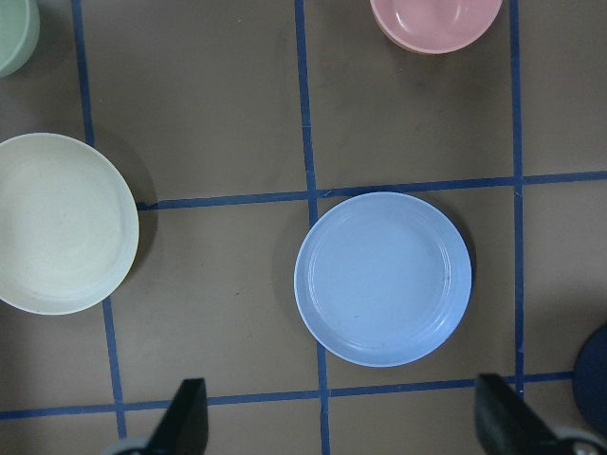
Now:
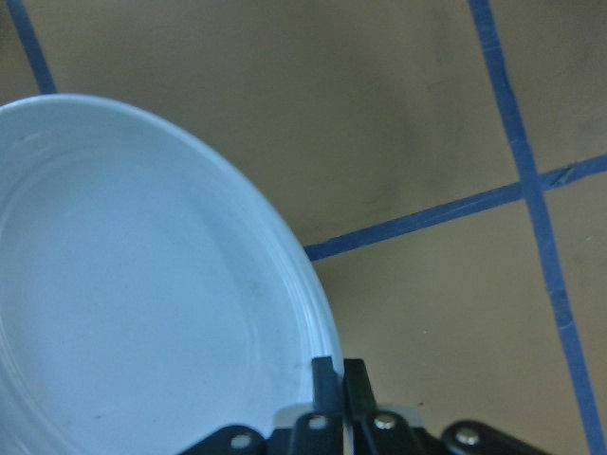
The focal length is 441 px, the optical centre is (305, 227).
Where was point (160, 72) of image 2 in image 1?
[145, 94]
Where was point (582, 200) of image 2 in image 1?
[332, 206]
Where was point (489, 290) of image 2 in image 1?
[282, 240]
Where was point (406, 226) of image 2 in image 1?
[249, 199]
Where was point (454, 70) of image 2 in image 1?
[286, 132]
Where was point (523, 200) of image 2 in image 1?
[305, 200]
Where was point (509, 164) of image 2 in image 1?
[302, 181]
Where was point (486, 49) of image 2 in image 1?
[301, 126]
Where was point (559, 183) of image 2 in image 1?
[323, 195]
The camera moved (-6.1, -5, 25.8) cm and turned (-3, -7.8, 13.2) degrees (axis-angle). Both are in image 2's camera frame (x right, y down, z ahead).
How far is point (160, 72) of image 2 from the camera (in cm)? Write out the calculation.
In image 1: (145, 94)
Lens distortion: small
With the camera's turn undone = (145, 94) rotated by (3, 7.8, -13.2) degrees = (180, 107)
Disparity in y = 107 − 72 = 35 px
Pixels from centre = 107 − 227 = -120 px
Depth = (focal length × move down − pixels from centre × move ahead) ÷ disparity = (441 × (-5) − (-120) × 25.8) ÷ 35 = (-2205 − (-3096)) ÷ 35 = 891 ÷ 35 = 25.5 cm
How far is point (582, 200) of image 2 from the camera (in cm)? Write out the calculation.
In image 1: (332, 206)
Lens distortion: small
With the camera's turn undone = (332, 206) rotated by (3, 7.8, -13.2) degrees = (384, 170)
Disparity in x = 384 − 582 = -198 px
Pixels from centre = 384 − 305 = 79 px
Depth = (focal length × move right − pixels from centre × move ahead) ÷ disparity = (441 × (-6.1) − 79 × 25.8) ÷ (-198) = (-2690.1 − 2038.2) ÷ (-198) = -4728.3 ÷ (-198) = 23.9 cm
